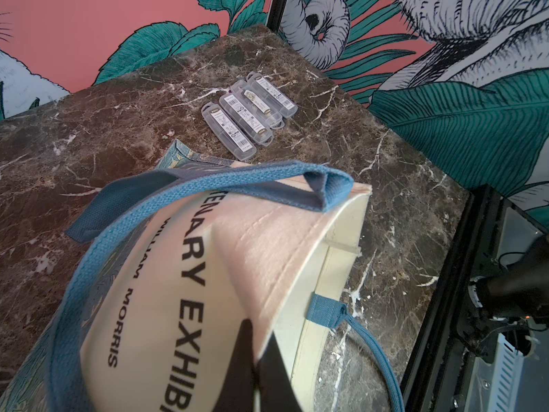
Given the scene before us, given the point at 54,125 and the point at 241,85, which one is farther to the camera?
the point at 241,85

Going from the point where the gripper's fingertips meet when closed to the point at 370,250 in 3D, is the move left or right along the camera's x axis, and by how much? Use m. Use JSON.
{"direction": "right", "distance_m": 0.183}

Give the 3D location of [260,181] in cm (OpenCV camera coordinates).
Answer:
(-0.8, -1.3, 12.8)

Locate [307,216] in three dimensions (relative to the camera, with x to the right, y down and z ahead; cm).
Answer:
(1.5, 0.5, 10.8)

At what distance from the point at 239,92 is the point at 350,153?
28.4cm

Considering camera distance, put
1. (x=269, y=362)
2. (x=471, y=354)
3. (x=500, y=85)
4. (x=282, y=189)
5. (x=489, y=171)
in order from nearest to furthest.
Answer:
(x=269, y=362) → (x=282, y=189) → (x=471, y=354) → (x=500, y=85) → (x=489, y=171)

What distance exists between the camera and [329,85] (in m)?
0.65

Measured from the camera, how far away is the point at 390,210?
0.51 metres

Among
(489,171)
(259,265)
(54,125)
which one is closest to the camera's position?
(259,265)

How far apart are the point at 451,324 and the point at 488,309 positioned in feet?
0.20

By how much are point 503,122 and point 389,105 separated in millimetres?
231

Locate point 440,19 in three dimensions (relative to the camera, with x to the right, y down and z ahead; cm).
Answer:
(34.7, -36.8, 50.6)

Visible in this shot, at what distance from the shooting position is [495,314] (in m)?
0.41

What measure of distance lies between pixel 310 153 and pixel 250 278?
44.3 cm

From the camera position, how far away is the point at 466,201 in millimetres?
591

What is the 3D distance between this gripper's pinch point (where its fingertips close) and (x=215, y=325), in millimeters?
18

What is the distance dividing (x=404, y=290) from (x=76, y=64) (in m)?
0.70

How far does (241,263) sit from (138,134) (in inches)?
16.11

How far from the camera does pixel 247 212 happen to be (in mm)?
119

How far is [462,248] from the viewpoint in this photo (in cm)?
50.3

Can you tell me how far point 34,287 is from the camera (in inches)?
10.55

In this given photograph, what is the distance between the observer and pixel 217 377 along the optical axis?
9.2cm

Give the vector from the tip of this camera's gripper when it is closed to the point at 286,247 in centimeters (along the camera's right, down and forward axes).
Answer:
(1.3, -3.2, 0.3)

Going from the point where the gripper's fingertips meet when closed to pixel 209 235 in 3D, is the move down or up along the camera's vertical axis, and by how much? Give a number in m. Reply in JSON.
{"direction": "up", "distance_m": 0.034}

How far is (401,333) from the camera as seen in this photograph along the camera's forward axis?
396 millimetres

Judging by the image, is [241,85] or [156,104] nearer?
[156,104]
